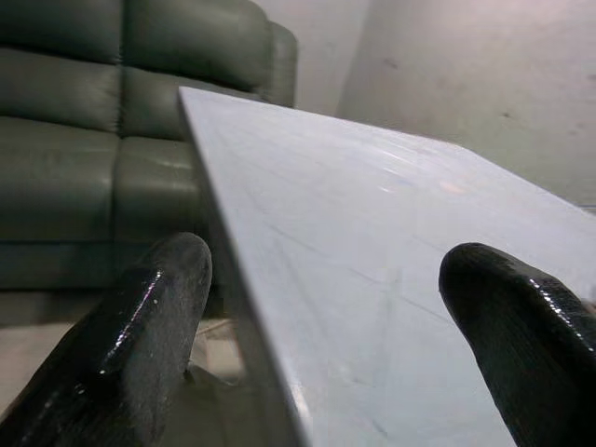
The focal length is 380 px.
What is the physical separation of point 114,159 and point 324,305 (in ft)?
2.762

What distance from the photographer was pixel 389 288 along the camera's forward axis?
25.6 centimetres

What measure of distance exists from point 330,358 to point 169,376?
4.68 inches

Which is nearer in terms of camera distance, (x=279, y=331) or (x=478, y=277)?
(x=478, y=277)

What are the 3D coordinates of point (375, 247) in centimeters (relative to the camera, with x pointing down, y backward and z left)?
(1.7, -30.8, -6.0)

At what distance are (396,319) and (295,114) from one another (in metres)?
0.579

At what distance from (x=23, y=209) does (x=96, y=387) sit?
0.905 m

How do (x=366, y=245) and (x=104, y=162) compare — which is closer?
(x=366, y=245)

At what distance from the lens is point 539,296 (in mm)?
70

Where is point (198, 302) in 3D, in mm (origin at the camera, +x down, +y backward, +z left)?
(19, -93, 26)

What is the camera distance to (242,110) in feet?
2.118

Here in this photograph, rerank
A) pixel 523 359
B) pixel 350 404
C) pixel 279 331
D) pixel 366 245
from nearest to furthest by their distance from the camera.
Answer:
pixel 523 359, pixel 350 404, pixel 279 331, pixel 366 245

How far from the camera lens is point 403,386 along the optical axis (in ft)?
0.589

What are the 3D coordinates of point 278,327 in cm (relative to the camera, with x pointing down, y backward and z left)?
(5.2, -19.2, 1.2)

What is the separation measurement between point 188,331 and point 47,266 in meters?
0.938

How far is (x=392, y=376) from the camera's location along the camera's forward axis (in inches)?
7.21

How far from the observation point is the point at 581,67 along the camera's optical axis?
88.7 centimetres

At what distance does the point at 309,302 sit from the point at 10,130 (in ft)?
3.249

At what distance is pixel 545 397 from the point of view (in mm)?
65

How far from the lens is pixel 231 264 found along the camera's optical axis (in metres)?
0.248

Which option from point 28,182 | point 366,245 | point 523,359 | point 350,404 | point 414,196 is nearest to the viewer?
point 523,359

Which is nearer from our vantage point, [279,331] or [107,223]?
[279,331]

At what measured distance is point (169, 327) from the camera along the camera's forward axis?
0.073 metres
